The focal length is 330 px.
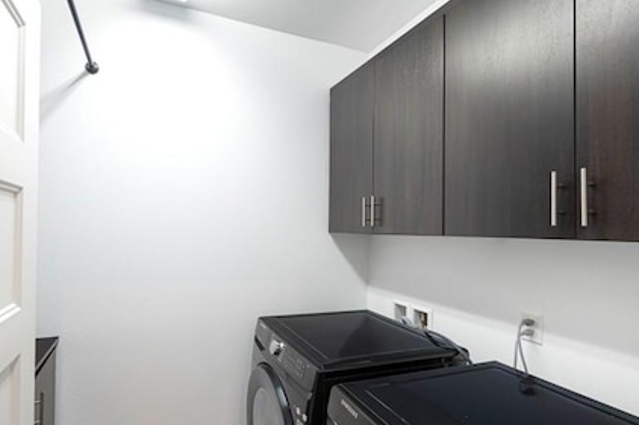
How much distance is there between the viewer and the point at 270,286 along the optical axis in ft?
6.33

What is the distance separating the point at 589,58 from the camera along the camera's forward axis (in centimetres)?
97

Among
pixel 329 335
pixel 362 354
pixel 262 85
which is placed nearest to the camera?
pixel 362 354

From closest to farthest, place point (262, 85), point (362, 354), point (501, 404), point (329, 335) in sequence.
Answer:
point (501, 404)
point (362, 354)
point (329, 335)
point (262, 85)

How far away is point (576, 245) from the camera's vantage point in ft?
4.31

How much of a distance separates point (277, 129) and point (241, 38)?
0.55m

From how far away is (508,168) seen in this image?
1.14 metres

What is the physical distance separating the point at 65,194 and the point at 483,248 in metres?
1.94

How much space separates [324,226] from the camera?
2.12m

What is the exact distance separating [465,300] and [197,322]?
4.36ft

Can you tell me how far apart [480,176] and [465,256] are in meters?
0.58

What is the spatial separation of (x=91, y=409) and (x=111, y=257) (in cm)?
75

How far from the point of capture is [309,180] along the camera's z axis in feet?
6.80

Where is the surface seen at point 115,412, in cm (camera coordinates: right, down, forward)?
(-104, 101, 151)

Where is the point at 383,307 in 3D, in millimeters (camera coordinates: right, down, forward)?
(350, 582, 2126)

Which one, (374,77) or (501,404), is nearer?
(501,404)

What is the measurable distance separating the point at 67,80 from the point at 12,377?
4.53 ft

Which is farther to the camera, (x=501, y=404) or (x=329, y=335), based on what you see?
(x=329, y=335)

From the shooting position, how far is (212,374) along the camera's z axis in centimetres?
175

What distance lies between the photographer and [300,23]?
1923mm

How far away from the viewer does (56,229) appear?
1.40 metres

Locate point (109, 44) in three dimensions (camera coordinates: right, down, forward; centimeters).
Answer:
(-107, -85, 153)

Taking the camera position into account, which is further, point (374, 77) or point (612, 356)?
point (374, 77)
